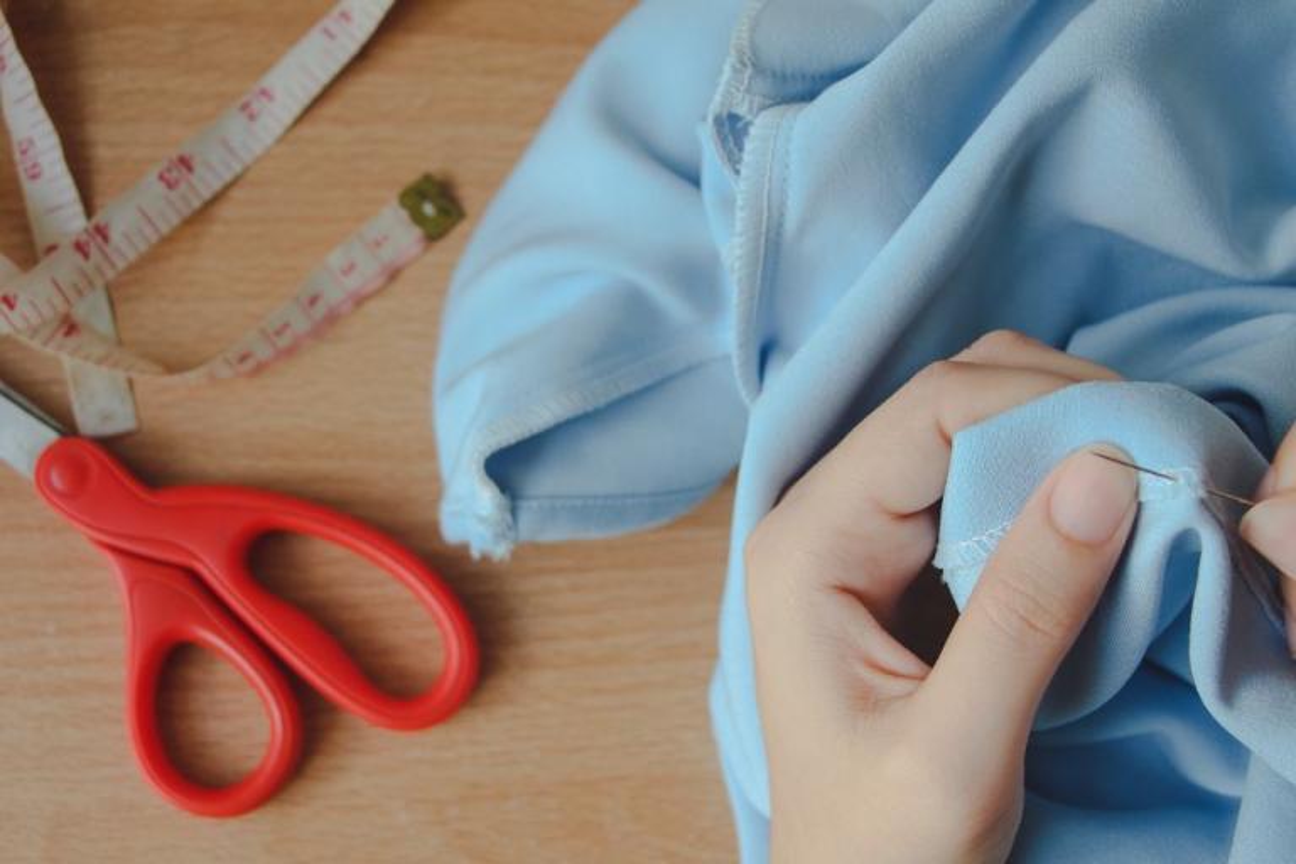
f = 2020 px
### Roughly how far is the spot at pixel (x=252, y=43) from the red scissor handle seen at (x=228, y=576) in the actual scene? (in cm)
13.7

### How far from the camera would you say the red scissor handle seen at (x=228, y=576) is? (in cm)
49.5

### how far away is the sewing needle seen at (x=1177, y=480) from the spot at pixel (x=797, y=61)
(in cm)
12.9

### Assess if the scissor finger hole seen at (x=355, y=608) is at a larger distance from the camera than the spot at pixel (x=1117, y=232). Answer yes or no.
Yes.

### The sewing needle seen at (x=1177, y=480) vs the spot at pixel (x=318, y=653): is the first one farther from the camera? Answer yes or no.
No.

